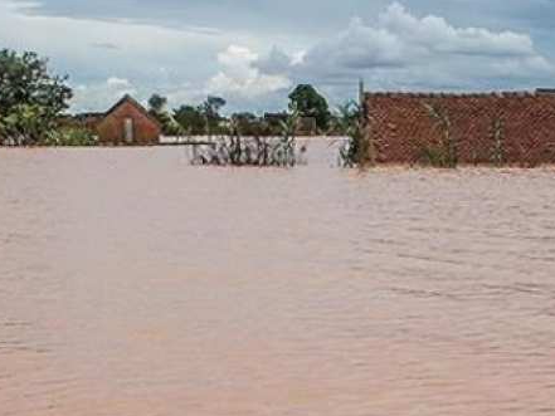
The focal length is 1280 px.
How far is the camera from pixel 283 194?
19.3m

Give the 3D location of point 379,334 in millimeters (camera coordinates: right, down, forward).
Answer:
(481, 600, 6004)

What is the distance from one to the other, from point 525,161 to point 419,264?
2244cm

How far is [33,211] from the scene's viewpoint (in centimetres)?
1505

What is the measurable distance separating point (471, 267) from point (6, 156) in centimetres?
3229

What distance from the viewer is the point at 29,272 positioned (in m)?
8.63

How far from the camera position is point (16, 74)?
59.8 m

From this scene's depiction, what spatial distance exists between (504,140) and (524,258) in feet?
72.5

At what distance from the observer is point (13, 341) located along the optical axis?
18.9 feet

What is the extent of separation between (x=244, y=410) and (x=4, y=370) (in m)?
1.23

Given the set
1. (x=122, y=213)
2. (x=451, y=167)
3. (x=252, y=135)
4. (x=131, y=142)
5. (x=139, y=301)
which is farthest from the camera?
(x=131, y=142)

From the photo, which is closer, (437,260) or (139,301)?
(139,301)

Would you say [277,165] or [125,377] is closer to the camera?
[125,377]

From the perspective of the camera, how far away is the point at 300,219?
14.0m

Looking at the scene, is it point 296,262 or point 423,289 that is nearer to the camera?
point 423,289

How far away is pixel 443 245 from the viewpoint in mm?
10742

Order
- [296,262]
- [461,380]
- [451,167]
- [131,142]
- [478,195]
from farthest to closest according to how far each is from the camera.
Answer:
1. [131,142]
2. [451,167]
3. [478,195]
4. [296,262]
5. [461,380]

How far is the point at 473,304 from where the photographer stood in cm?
715

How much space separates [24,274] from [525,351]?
402 cm

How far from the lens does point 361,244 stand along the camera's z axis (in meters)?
10.9

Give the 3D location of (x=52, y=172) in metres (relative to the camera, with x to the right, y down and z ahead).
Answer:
(-4.87, -0.76, 27.81)

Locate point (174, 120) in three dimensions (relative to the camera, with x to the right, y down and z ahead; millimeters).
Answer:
(-6306, -5372, 78647)

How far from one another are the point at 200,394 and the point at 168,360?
72 cm
